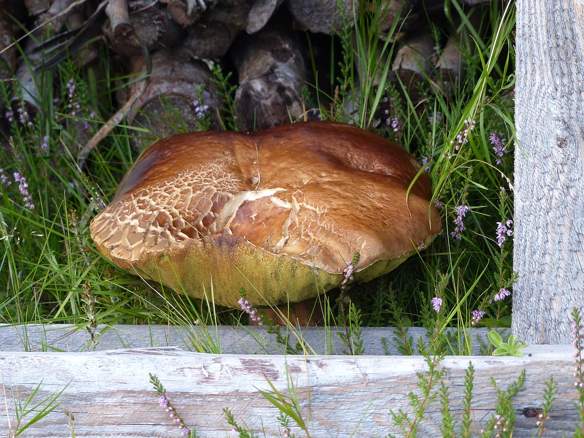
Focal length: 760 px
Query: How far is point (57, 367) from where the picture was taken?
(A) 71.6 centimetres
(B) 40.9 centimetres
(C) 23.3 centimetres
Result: B
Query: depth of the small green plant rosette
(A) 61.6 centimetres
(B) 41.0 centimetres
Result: B
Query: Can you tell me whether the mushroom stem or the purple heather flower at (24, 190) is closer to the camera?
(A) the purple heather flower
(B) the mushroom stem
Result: B
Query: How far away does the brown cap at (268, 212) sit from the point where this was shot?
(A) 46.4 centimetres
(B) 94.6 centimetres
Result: A
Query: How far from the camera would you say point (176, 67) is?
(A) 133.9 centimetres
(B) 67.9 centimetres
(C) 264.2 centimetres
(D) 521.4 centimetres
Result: B
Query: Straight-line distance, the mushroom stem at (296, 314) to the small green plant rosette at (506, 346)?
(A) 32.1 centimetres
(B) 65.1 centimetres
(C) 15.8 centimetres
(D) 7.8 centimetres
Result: C
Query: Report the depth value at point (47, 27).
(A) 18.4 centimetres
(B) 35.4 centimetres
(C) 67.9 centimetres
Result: C
